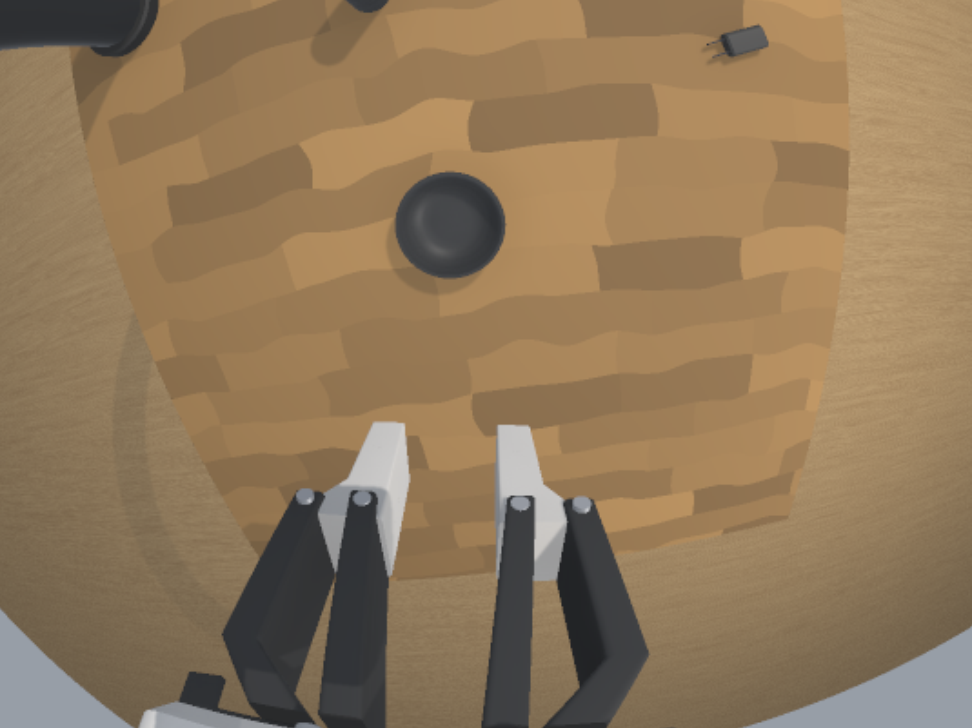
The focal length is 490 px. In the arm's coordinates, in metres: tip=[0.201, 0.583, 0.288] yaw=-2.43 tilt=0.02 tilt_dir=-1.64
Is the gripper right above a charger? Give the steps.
Charger: at (743, 40)
Where the gripper would land: (472, 234)
Offset right in the image ≈ 0.235 m
Offset up in the image ≈ 0.212 m
Image right, in the arm's axes = (cos(yaw), sin(yaw)) = (cos(-2.43), sin(-2.43)) = (-0.757, -0.653)
Image up, in the arm's axes = (-sin(yaw), cos(yaw)) = (0.653, -0.757)
Move = offset right · image right + offset up · image up = 0.235 · (-0.757, -0.653) + 0.212 · (0.653, -0.757) = (-0.039, -0.314) m
Goal = tip + move = (0.201, 0.583) + (-0.039, -0.314) = (0.162, 0.269) m
Distance to move = √((-0.039)² + (-0.314)²) = 0.316 m
Lined up (within 0.02 m)? 0.316 ≥ 0.02, so no
